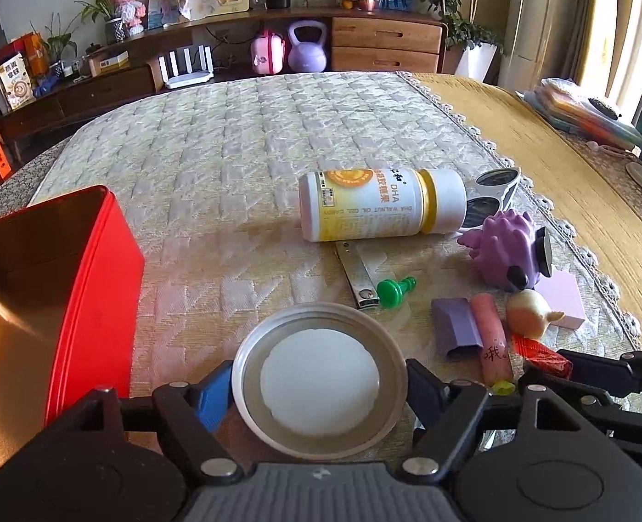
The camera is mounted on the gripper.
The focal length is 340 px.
Operator: Can you tell if the spot at pixel x=236, y=279 is more than 4 inches away from the camera? Format: JSON
Robot: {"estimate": true}
Operator: What is the depth value of the spot at pixel x=73, y=164 in inches? Format: JSON
Robot: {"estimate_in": 12.9}
Operator: distance from camera to the spot at pixel x=447, y=305 in inches? Format: JSON
Robot: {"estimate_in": 7.1}
Operator: Which is farther out, the spot at pixel x=332, y=36 or the spot at pixel x=507, y=327? Format: JSON
Robot: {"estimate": "spot at pixel x=332, y=36"}
Operator: Tell me the distance from the camera to the spot at pixel x=115, y=405. (in inches) Format: JSON
Robot: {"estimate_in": 3.0}
Operator: Tell me the distance from the camera to the spot at pixel x=515, y=40. (in inches) Format: JSON
Robot: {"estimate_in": 48.7}
